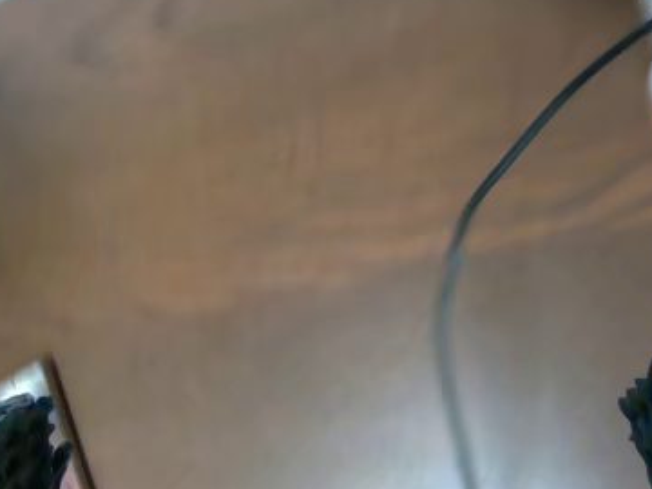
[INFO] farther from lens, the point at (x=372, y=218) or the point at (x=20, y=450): the point at (x=372, y=218)
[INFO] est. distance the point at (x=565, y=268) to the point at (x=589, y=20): 15.8 cm
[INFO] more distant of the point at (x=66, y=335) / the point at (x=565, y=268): the point at (x=66, y=335)
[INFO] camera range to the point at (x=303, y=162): 43.3 cm
